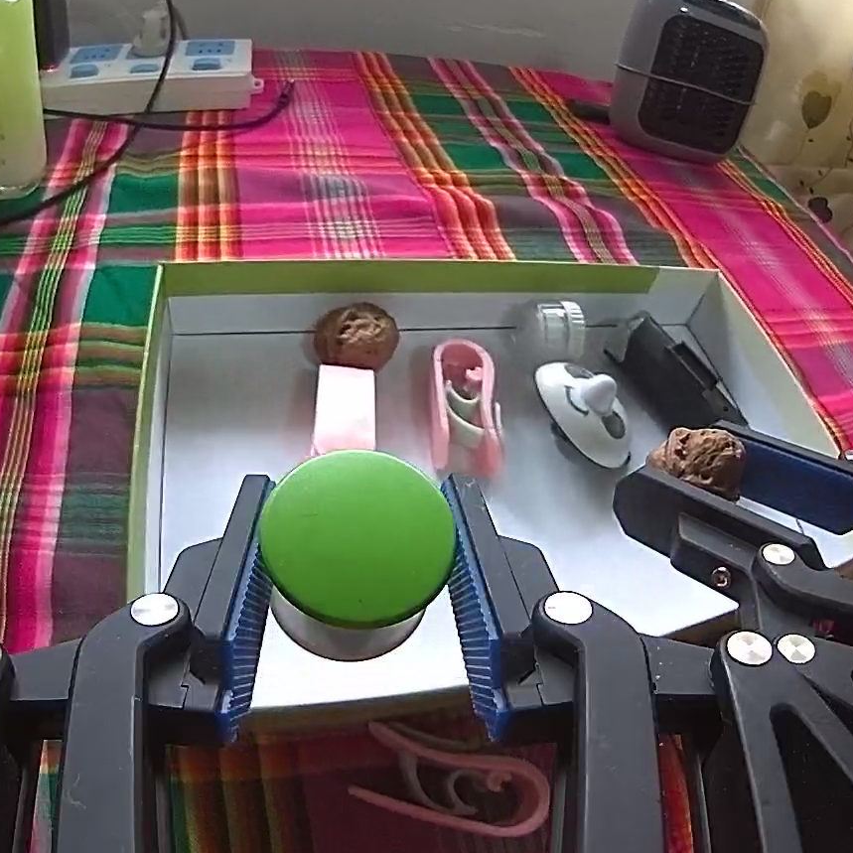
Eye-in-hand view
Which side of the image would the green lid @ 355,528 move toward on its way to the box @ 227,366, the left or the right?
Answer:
left
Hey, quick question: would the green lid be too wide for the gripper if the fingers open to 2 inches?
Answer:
no
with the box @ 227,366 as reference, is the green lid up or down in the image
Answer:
down
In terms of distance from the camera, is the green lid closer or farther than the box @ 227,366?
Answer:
closer
